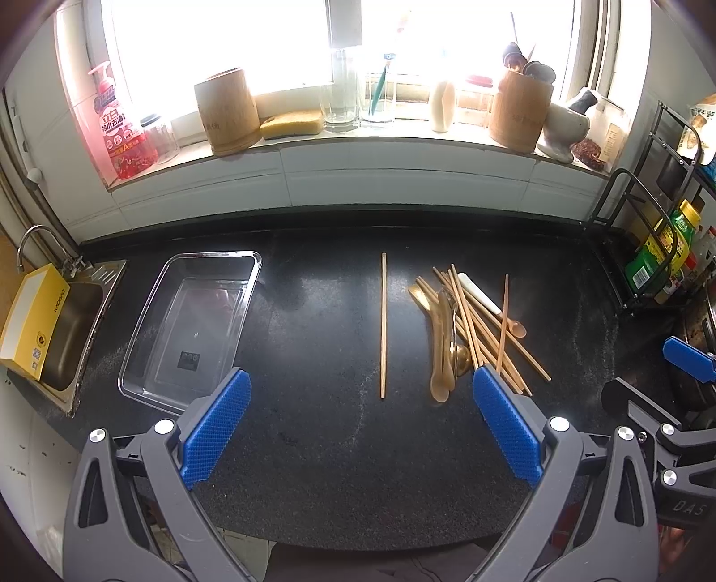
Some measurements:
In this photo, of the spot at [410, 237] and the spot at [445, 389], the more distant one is the spot at [410, 237].
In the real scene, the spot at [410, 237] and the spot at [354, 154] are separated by 18 centimetres, point to point.
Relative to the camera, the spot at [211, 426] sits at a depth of 8 centimetres.
